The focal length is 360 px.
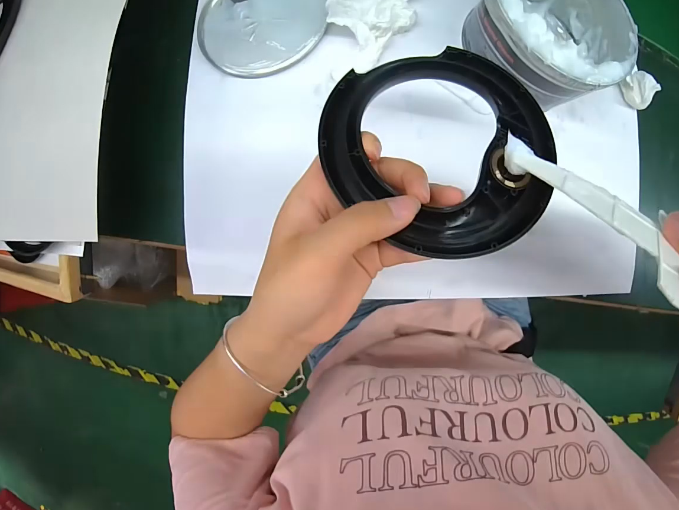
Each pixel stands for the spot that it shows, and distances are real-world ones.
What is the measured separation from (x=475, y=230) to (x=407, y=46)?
0.704ft

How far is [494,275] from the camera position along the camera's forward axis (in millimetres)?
325

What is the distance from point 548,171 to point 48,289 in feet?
1.526

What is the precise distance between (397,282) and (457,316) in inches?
3.98

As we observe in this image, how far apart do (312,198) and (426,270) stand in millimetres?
182

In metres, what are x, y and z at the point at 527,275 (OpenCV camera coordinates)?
(0.182, 0.019, 0.320)

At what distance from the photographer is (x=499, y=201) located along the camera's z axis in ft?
0.587

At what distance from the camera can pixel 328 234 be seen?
169mm

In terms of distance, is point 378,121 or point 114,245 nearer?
point 378,121

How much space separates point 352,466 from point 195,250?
24.5 centimetres

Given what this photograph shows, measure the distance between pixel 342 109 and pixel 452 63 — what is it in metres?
0.074

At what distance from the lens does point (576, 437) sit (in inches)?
7.25

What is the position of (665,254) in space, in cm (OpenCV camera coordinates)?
(15.4, -0.2, 12.1)

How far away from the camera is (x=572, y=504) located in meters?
0.148

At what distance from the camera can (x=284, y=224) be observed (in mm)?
189

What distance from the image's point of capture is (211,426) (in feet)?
0.878

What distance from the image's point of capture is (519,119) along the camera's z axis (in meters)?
0.184

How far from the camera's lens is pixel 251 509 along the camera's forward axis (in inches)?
7.50

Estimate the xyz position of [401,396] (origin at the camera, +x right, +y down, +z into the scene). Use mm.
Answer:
(41, 96, 232)
